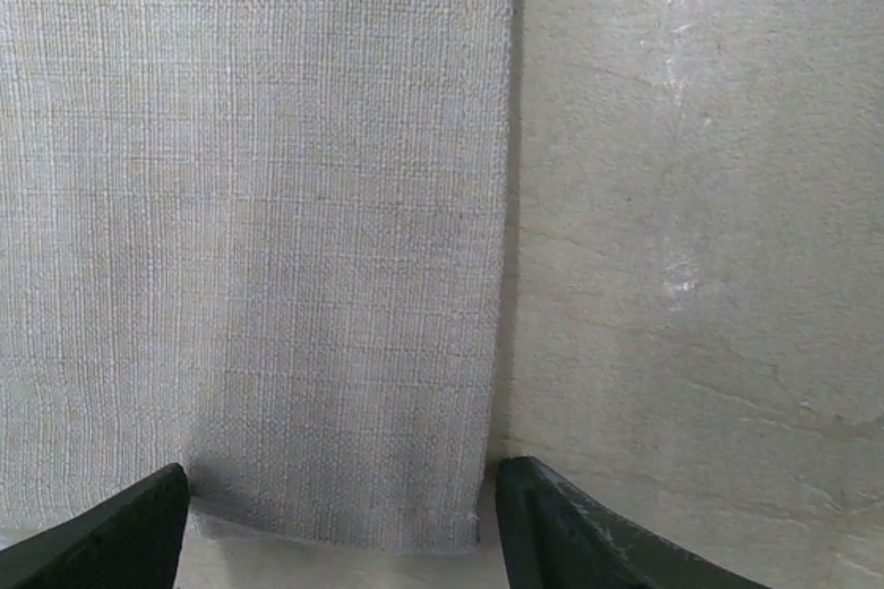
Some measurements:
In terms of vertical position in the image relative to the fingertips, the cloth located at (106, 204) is further up.
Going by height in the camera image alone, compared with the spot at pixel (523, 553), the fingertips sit higher.
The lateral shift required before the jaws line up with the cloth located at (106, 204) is 5.0 cm left.
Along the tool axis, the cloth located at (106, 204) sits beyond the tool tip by 3.5 cm.
